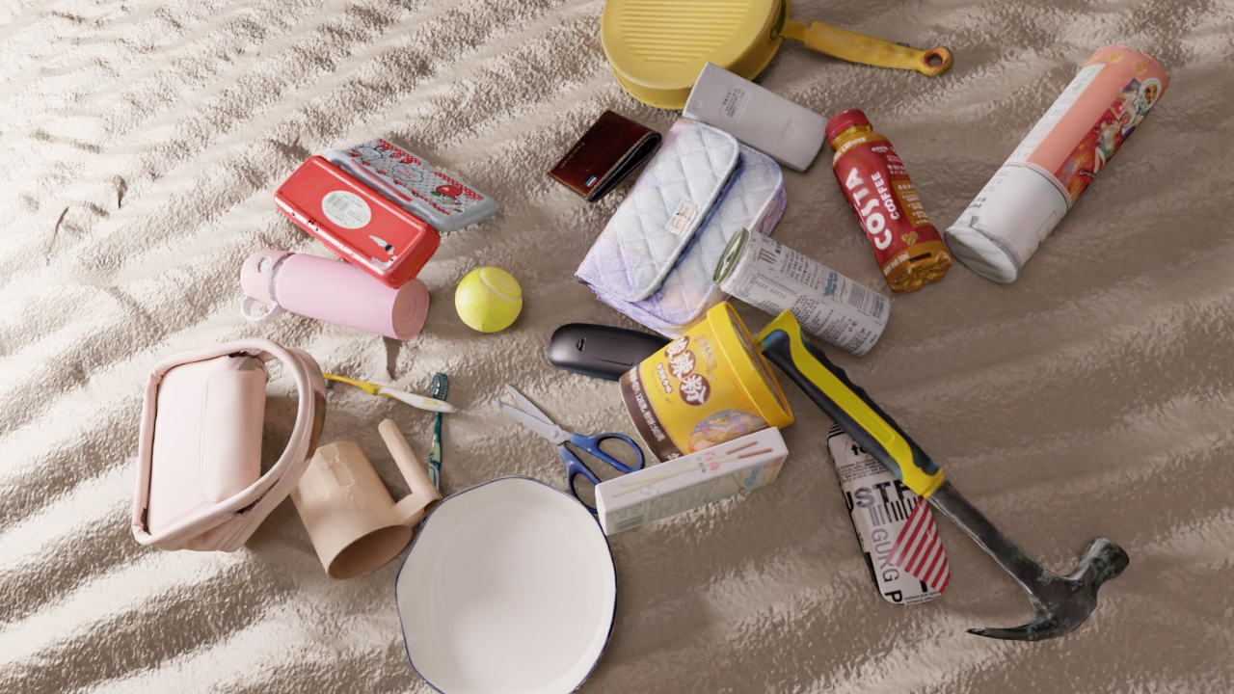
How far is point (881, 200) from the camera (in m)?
0.772
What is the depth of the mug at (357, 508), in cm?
83.2
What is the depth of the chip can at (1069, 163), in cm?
76.1
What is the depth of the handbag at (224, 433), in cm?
83.8
